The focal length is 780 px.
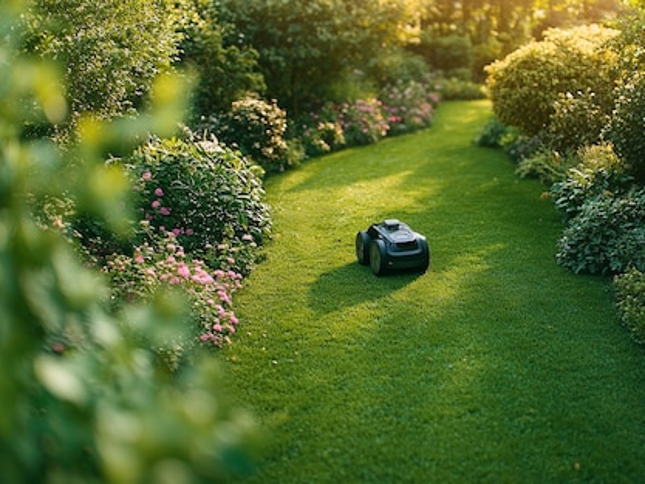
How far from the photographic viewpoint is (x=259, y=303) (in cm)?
896

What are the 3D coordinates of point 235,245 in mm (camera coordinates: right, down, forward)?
(-1104, 40, 10176)

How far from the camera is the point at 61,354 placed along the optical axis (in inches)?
221

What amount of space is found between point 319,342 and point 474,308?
5.90ft

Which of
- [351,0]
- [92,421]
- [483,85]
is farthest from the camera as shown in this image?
[483,85]

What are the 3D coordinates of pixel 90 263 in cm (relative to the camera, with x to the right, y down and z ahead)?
(-227, 21, 789)

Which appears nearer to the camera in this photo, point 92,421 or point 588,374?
point 92,421

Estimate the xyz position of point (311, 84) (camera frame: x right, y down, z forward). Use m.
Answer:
(-0.25, -3.79, 18.90)

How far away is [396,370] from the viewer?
7.16 metres

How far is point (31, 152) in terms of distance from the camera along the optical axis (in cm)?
327

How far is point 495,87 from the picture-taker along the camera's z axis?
633 inches

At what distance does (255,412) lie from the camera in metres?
6.65

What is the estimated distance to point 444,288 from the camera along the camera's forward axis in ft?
29.7

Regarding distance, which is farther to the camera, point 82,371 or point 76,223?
point 76,223

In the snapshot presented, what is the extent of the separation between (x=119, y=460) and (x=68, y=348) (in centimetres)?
316

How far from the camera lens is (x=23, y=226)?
296 centimetres

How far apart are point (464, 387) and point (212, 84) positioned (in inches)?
400

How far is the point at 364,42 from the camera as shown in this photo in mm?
19415

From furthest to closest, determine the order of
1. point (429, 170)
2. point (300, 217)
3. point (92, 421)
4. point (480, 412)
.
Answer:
point (429, 170)
point (300, 217)
point (480, 412)
point (92, 421)

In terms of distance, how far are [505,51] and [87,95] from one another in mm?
22828

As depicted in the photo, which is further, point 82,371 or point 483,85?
point 483,85

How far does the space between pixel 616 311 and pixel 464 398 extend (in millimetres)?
2628

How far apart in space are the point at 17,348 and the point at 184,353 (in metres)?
4.75
